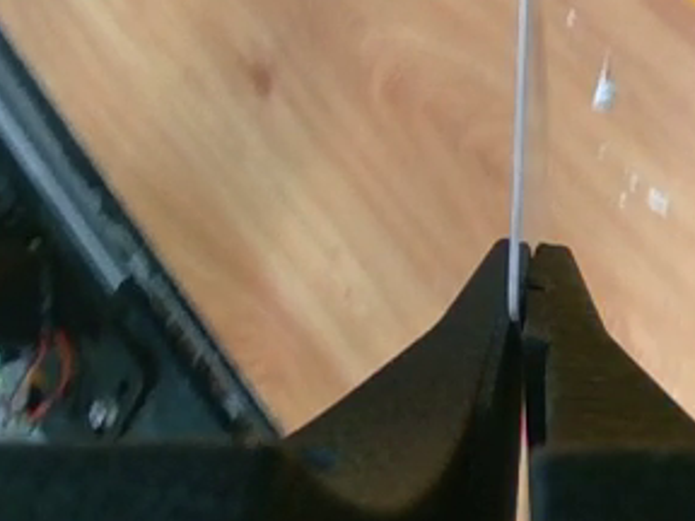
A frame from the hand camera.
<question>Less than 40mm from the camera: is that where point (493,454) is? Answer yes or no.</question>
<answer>no</answer>
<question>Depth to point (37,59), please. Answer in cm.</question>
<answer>approximately 58.2cm</answer>
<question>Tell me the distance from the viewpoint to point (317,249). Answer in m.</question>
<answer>approximately 0.452m</answer>
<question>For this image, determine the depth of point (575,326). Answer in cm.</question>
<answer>approximately 10.6cm</answer>
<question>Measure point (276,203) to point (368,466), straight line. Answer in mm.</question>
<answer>approximately 395mm</answer>
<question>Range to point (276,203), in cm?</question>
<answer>approximately 46.6cm</answer>
